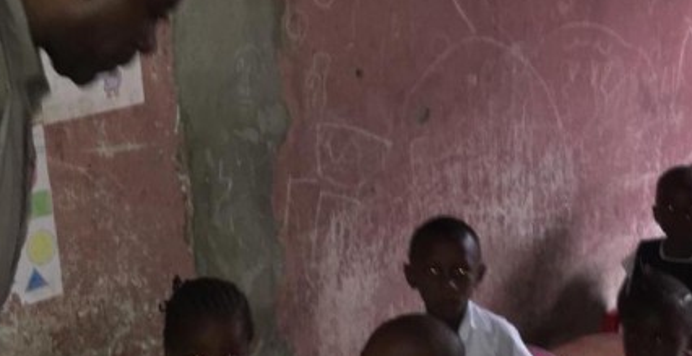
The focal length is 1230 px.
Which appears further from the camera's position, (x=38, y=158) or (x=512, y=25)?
(x=512, y=25)

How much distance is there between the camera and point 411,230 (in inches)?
137

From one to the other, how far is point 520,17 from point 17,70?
2.58 metres

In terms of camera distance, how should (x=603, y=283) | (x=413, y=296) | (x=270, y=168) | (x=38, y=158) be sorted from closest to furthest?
(x=38, y=158) < (x=270, y=168) < (x=413, y=296) < (x=603, y=283)

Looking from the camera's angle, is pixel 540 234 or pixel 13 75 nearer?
pixel 13 75

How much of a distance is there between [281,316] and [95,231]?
0.68 meters

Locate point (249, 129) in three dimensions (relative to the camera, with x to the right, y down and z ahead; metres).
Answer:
(-0.23, -0.12, 2.93)

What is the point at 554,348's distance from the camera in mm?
4116

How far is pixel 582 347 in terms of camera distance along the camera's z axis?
4000mm

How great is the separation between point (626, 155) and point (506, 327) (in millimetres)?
1499

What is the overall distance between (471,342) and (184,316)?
2.67 ft

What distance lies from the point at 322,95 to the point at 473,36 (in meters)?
0.67

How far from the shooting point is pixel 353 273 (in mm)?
3311

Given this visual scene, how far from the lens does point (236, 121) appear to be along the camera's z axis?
2.88 meters

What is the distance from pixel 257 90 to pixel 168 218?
1.29 feet

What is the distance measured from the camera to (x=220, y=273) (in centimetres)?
292

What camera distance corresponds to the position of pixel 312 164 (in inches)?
122

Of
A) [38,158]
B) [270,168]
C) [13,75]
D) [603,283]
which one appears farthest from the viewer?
[603,283]

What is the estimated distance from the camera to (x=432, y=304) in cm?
301

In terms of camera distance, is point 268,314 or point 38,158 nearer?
point 38,158

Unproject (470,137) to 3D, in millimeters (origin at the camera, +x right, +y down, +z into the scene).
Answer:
(367, -120, 3638)

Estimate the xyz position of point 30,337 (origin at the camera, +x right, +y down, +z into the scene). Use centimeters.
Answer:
(-64, 32, 249)

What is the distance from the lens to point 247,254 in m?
2.98
